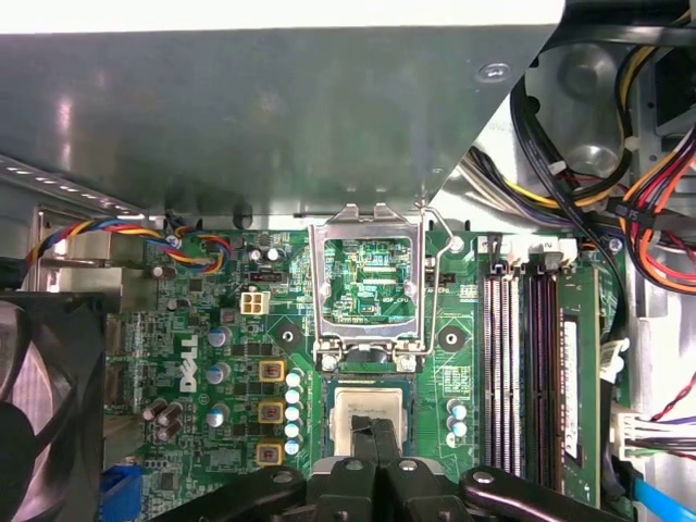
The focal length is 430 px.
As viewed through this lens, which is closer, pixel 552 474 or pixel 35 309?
pixel 35 309

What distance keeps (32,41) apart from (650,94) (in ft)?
0.80

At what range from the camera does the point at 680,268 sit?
198 millimetres

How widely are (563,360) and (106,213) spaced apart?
0.21 meters

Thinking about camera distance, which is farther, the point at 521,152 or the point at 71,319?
the point at 521,152

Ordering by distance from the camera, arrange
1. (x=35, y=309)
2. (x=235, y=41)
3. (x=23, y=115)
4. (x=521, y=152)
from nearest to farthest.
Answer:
(x=235, y=41) < (x=23, y=115) < (x=35, y=309) < (x=521, y=152)

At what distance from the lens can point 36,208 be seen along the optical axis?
0.531 ft

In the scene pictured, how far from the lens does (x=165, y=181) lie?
0.485 ft

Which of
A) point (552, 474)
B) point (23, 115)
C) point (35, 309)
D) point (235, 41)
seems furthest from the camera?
point (552, 474)

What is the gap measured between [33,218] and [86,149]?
0.07 m

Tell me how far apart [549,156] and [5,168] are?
0.22 meters

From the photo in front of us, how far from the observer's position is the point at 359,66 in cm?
7.2

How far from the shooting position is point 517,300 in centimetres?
19.5

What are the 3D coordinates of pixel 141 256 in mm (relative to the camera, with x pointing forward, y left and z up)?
(201, 97, 5)

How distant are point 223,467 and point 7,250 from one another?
0.412ft

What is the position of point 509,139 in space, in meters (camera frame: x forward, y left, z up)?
(0.212, -0.080, 0.063)

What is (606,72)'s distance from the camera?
0.701 ft

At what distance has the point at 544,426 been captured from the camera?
0.613ft

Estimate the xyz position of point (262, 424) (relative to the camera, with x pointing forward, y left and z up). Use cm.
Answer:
(19.7, 3.9, -7.3)

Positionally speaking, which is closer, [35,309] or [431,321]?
[35,309]

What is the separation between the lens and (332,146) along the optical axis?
0.11 meters

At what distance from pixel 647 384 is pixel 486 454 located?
0.09 m

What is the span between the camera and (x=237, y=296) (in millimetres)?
201
